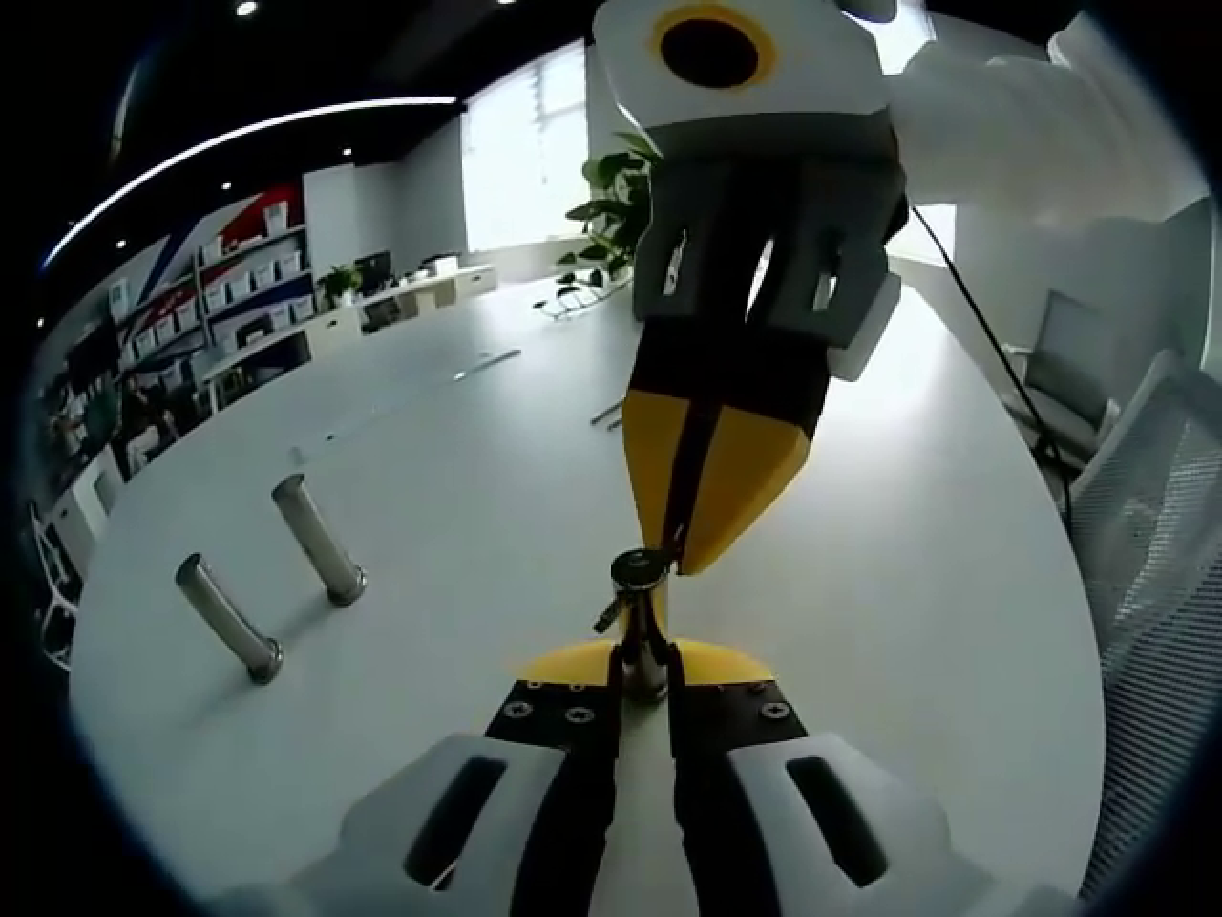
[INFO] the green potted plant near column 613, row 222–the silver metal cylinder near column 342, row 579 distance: 75.0 cm
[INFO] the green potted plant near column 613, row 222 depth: 67.8 cm
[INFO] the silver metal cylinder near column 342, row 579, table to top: 6.5 cm
